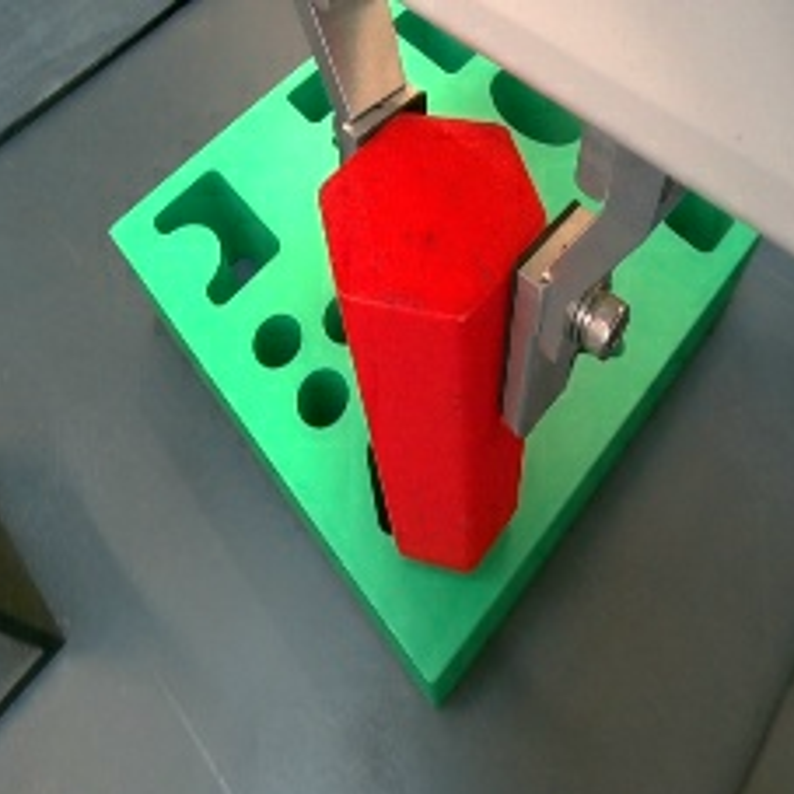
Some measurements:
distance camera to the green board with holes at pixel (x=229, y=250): 30.9cm
